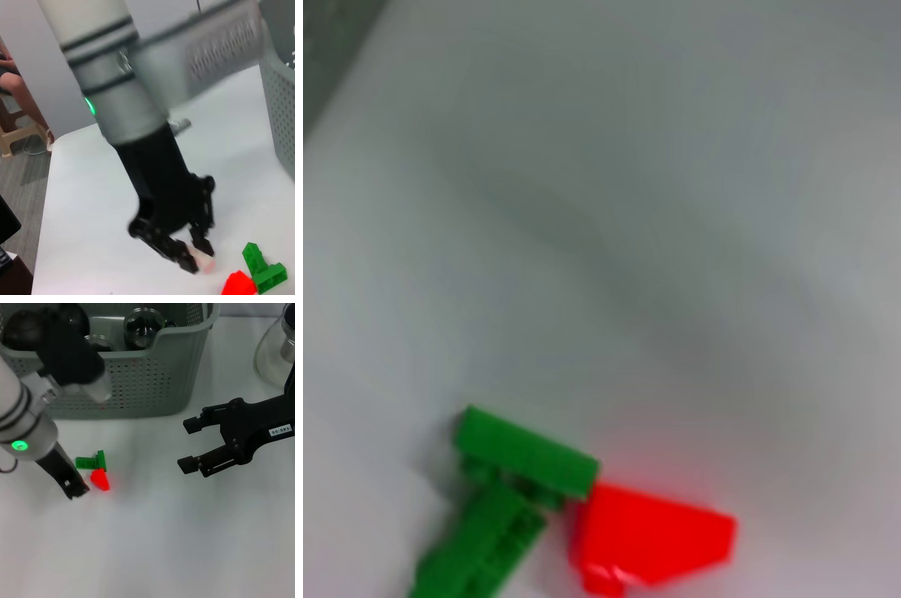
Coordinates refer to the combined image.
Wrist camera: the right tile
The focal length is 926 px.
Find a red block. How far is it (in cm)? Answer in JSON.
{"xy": [654, 545], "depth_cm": 19.9}
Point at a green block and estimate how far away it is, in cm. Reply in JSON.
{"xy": [505, 506], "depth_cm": 20.0}
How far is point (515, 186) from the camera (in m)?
0.228
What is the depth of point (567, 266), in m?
0.225
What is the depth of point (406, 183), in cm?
22.6
